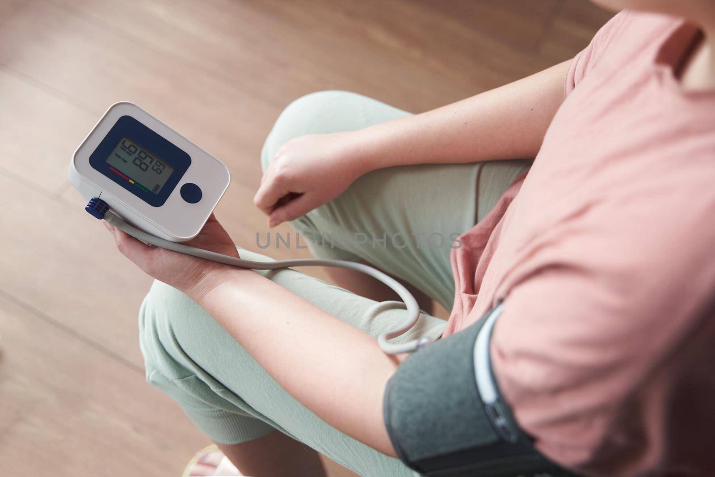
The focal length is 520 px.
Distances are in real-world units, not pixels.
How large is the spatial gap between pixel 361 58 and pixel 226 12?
362mm

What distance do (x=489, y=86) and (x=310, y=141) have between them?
735mm

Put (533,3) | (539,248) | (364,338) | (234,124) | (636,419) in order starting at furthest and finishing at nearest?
1. (533,3)
2. (234,124)
3. (364,338)
4. (539,248)
5. (636,419)

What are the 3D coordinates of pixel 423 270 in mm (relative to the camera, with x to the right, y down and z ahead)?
(92, 45, 728)

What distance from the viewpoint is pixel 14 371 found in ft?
3.11

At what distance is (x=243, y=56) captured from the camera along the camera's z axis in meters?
1.26

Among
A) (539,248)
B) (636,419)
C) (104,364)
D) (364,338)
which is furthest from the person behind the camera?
(104,364)

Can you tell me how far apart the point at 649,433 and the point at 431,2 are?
1292mm

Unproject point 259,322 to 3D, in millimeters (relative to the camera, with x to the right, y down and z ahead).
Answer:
(-100, 86, 534)

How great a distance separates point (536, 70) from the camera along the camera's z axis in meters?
1.30

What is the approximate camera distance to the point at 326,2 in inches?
53.3

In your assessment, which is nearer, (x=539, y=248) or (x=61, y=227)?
(x=539, y=248)

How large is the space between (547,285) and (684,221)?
0.09 meters

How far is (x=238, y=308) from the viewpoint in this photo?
1.80ft

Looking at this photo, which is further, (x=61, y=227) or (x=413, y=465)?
(x=61, y=227)

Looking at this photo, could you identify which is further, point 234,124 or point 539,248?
point 234,124

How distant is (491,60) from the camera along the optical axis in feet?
4.29

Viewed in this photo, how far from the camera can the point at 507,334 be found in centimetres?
35

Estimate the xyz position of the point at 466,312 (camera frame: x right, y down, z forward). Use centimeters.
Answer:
(11, 7, 53)

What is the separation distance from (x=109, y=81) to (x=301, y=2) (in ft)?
1.68

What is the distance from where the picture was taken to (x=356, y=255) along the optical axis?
0.78 m

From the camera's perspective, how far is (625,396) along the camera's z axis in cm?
31

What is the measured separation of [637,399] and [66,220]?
3.57 feet
